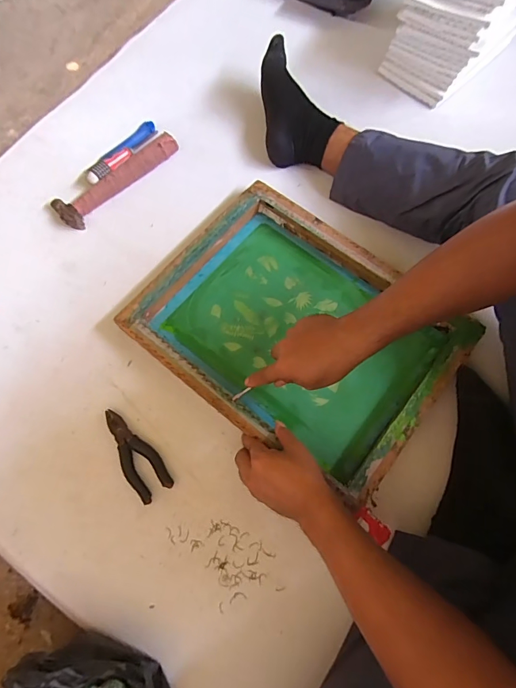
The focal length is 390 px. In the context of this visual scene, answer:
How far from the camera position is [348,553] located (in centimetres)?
39.7

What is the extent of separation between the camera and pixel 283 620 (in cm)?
49.1

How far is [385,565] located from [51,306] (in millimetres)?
606

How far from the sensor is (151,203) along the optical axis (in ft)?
2.330

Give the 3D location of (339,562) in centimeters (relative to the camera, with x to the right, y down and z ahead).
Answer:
(8.3, 22.1, 39.6)

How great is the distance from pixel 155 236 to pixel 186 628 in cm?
59.6

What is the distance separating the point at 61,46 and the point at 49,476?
0.954m

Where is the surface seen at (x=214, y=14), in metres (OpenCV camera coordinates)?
(-0.096, -0.724, 0.860)

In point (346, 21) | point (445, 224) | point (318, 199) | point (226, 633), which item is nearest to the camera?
point (226, 633)

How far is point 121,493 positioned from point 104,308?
294 millimetres

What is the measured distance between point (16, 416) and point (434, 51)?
941mm

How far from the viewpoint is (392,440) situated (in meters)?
0.537

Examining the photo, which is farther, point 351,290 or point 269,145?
point 269,145

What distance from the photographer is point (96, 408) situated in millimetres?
586

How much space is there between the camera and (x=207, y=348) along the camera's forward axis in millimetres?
625

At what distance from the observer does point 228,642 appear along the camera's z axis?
481 mm

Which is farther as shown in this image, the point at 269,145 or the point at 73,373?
the point at 269,145

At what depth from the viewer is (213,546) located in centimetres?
52.5

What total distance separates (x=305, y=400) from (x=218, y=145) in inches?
20.92

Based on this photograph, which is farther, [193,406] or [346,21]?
[346,21]

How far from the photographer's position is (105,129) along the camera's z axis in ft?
2.517

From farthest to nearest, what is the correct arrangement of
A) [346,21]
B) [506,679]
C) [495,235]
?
1. [346,21]
2. [495,235]
3. [506,679]

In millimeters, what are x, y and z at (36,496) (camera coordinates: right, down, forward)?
(-310, 214, 543)
